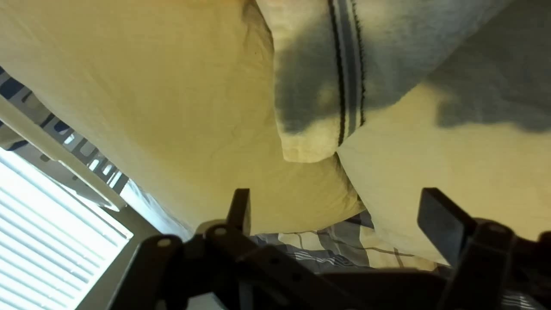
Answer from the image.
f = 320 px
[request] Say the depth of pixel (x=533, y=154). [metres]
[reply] roughly 0.188 m
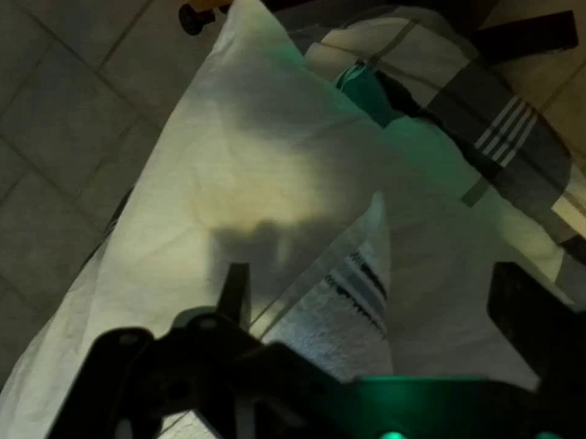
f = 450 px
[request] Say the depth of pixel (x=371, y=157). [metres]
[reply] roughly 0.225 m
